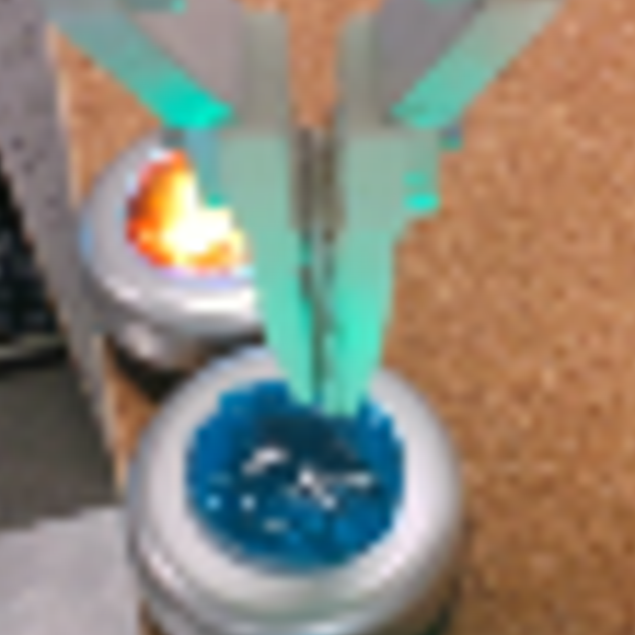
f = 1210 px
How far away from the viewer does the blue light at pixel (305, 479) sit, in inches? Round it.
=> 9 inches
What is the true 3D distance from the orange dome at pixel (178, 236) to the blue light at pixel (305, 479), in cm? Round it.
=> 7 centimeters
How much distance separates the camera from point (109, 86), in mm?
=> 366 millimeters
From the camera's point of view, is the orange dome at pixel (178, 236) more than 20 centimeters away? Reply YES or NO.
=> YES
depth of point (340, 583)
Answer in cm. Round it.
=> 22 centimeters
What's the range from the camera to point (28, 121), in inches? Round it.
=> 46 inches
